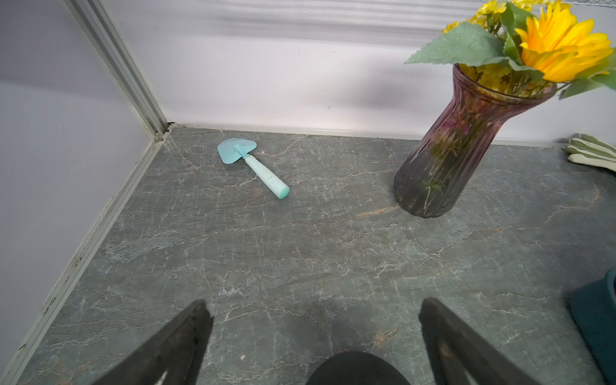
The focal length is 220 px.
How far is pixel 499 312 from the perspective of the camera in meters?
0.294

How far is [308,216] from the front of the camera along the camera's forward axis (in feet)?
1.214

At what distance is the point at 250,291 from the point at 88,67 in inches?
17.48

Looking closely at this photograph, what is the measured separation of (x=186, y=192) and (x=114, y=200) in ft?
0.405

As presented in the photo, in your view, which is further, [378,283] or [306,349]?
[378,283]

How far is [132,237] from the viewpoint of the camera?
34.1 cm

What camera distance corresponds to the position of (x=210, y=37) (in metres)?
0.389

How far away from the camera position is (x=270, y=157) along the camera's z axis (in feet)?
1.465

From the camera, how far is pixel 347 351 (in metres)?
0.264

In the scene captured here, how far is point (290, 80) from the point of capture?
0.443 meters

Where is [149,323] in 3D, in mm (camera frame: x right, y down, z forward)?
(-206, 160, 276)

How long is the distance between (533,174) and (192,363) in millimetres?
622

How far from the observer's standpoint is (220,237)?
345mm

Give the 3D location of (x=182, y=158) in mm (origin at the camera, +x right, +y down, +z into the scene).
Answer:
(-260, -60, 440)

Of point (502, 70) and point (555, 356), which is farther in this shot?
point (555, 356)

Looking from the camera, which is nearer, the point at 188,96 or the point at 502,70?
the point at 502,70

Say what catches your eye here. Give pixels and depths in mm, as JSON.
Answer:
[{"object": "small teal trowel", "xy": [254, 167], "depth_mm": 397}]

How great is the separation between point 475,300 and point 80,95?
67.8cm
